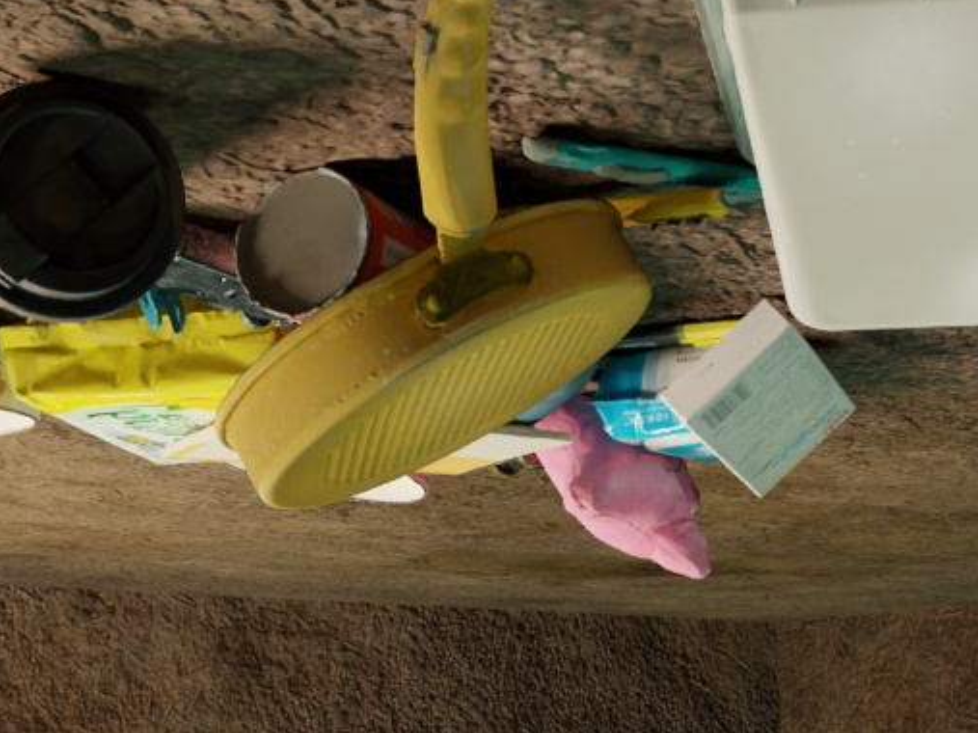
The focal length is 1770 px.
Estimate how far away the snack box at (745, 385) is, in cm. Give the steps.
Edge pixels: (711, 346), (809, 453)
Real span ≈ 8.7 cm
Span in the image = √((809 − 711)² + (453 − 346)²) = 145 px
Distance from the camera = focal length × real span / span in the image = 1770 × 8.7 / 145 = 106.2 cm
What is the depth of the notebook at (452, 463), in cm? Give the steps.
Edge pixels: (167, 445), (554, 448)
Real span ≈ 23.3 cm
Span in the image = √((554 − 167)² + (448 − 445)²) = 387 px
Distance from the camera = focal length × real span / span in the image = 1770 × 23.3 / 387 = 106.6 cm
